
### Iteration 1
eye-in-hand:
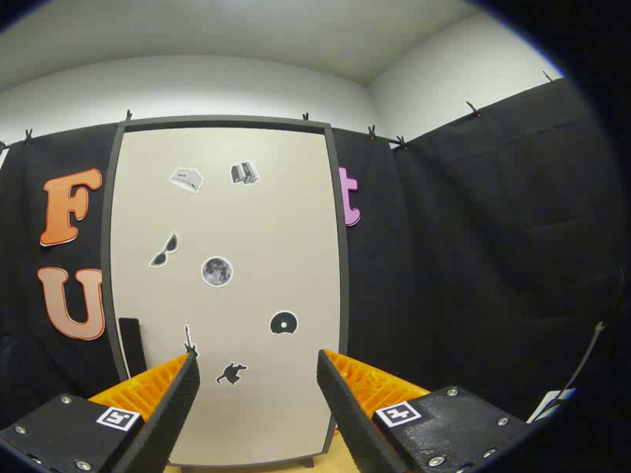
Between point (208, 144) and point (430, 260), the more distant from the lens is point (430, 260).
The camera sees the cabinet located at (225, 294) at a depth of 30.3 cm.

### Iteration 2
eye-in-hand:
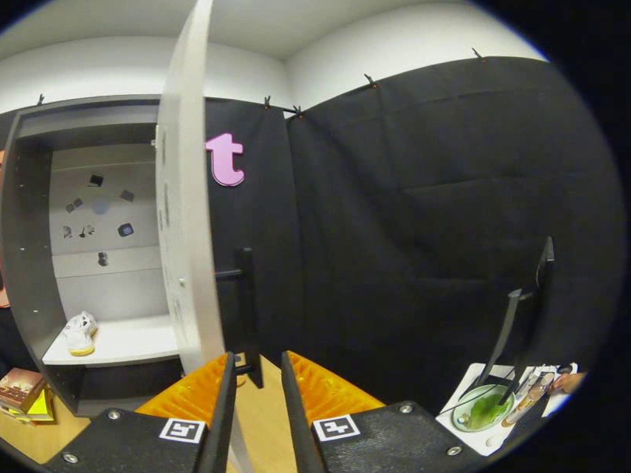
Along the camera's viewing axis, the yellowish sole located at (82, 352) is 28.6 cm out.

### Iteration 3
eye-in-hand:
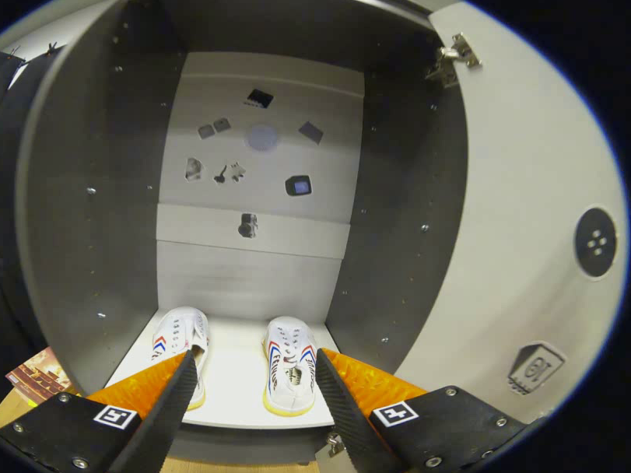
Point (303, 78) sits 41.4 cm from the camera.
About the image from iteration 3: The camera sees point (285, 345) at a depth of 34.1 cm.
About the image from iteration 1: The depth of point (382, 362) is 103.5 cm.
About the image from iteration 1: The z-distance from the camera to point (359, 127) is 156.2 cm.
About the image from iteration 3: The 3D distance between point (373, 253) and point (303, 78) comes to 39.9 cm.
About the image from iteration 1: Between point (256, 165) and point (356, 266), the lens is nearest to point (256, 165).
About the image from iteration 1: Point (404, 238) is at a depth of 115.3 cm.
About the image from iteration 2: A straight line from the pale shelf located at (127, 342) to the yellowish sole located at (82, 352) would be 12.4 cm long.
